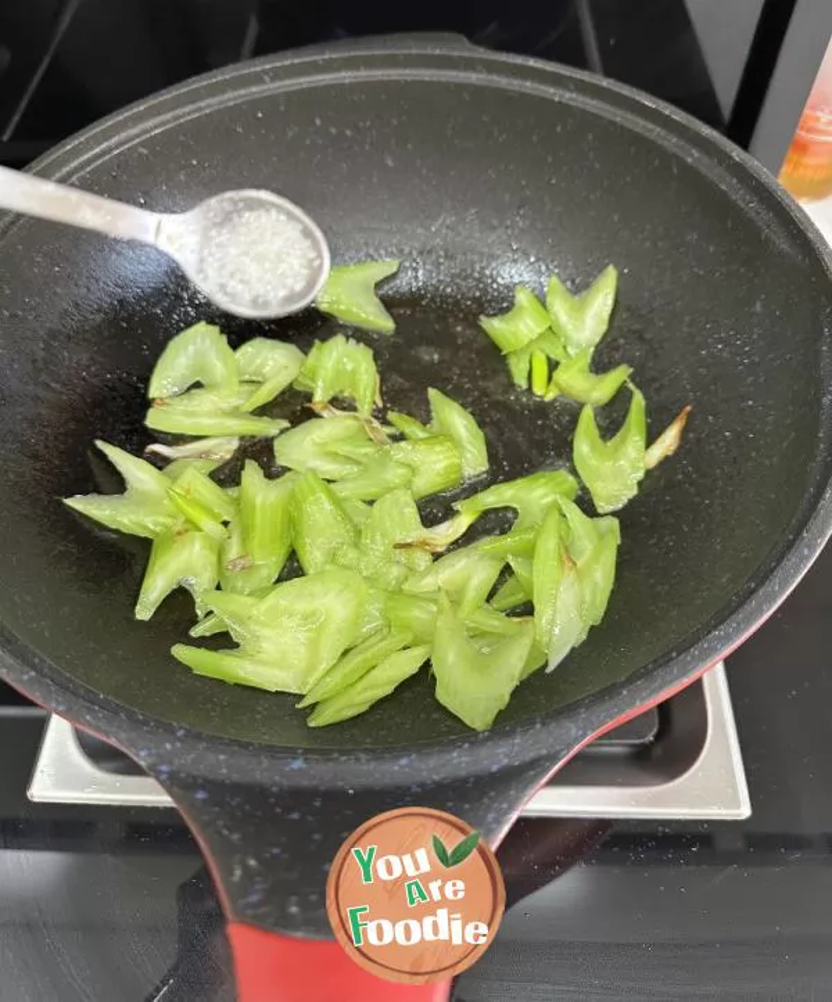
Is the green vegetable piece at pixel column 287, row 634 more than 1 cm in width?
Yep.

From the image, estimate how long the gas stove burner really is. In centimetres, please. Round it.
About 24 cm.

